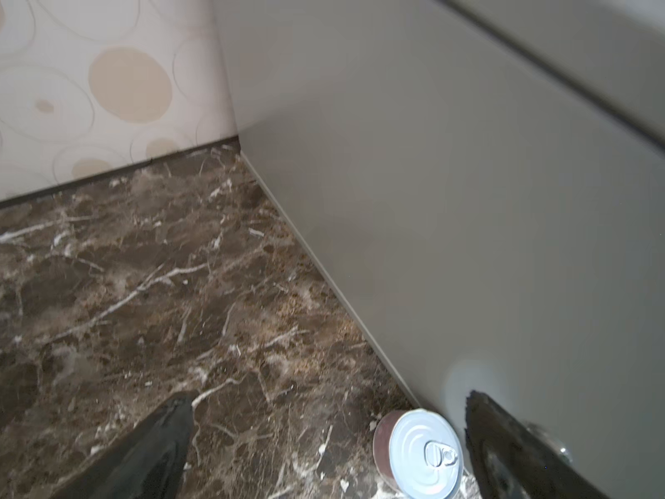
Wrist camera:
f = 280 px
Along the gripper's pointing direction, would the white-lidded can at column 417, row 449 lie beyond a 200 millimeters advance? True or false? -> False.
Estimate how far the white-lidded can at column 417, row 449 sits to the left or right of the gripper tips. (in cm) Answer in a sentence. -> Lining my fingers up with the white-lidded can at column 417, row 449 takes a sideways move of 8.9 centimeters to the right.
